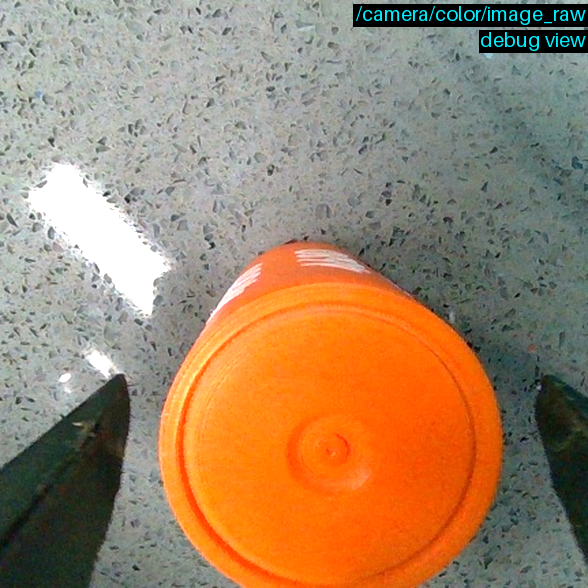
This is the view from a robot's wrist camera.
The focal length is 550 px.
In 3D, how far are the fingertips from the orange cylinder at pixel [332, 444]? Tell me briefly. I estimate 2.9 cm.
